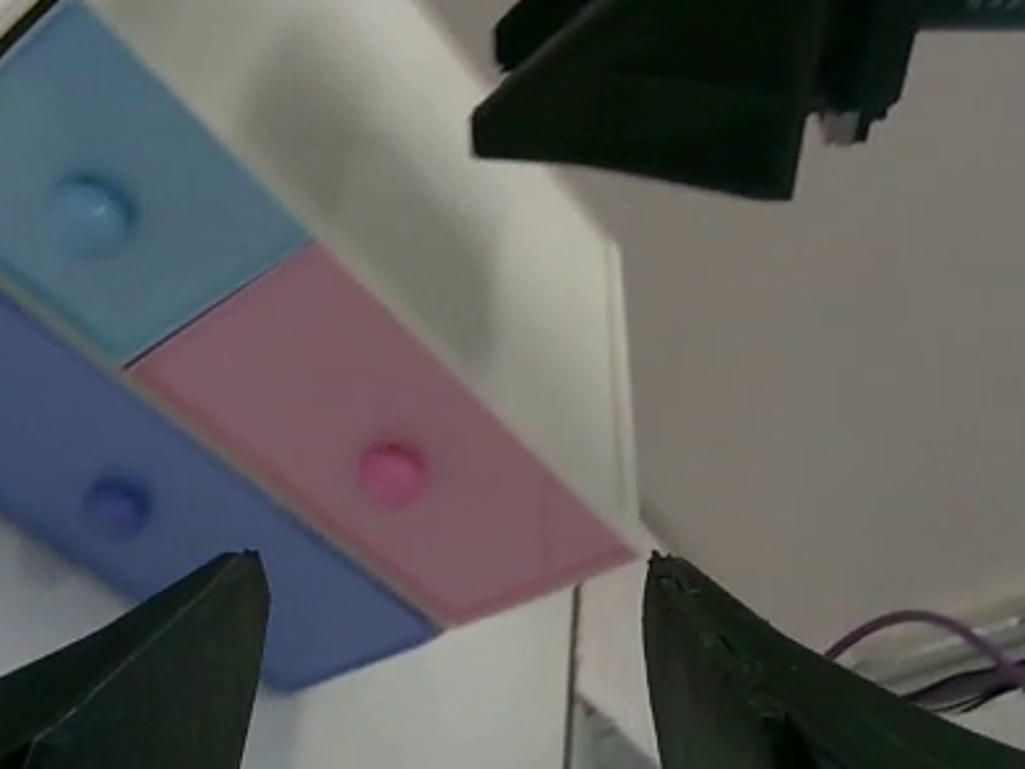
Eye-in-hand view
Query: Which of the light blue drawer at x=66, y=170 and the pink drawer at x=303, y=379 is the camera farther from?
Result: pink drawer
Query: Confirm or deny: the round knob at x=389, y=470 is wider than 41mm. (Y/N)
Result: N
